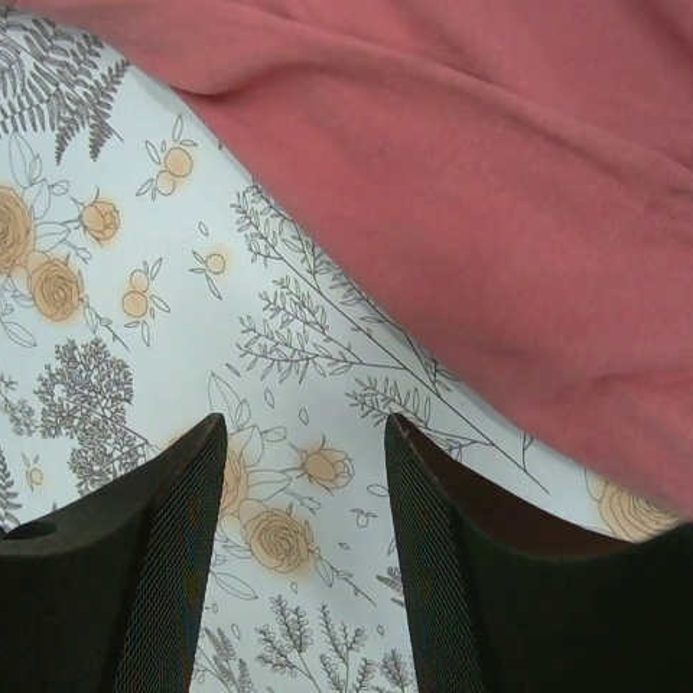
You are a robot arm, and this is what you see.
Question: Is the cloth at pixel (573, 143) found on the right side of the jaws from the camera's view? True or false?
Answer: True.

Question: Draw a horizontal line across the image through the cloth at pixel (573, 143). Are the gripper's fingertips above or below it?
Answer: Below.

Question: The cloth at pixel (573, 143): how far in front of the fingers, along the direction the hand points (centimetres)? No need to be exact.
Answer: 8 centimetres.

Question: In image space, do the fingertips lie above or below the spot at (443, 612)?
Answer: Above.

